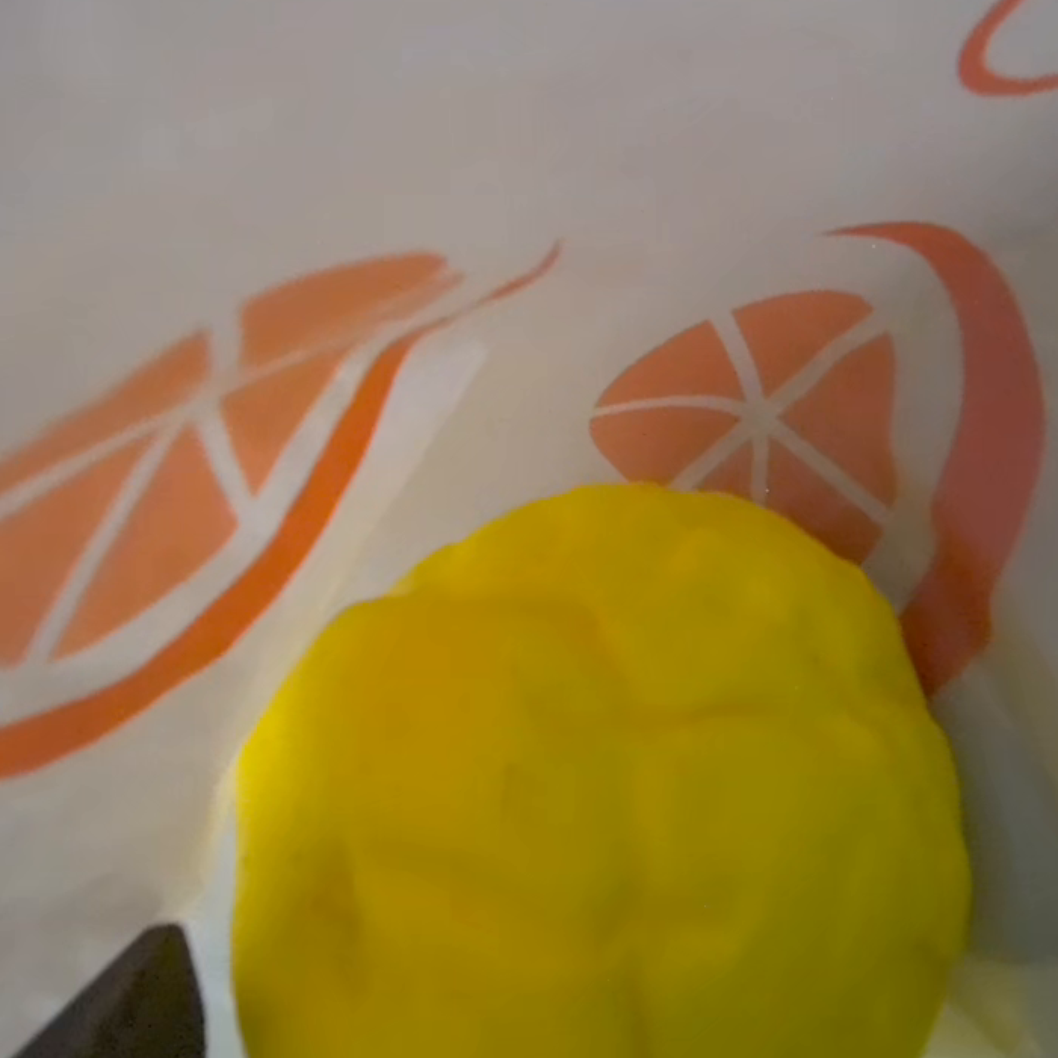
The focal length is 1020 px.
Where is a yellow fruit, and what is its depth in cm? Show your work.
Pixel: (606, 774)
Opposite edges: (237, 1016), (952, 753)
Span in pixels = sqrt((952 - 237)**2 + (1016 - 753)**2) = 762 px
Physical span ~ 6.8 cm
Depth = focal length * physical span / span in pixels = 1020 * 6.8 / 762 = 9.1 cm
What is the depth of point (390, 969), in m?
0.081
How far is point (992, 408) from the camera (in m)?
0.108
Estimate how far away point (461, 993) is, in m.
0.080
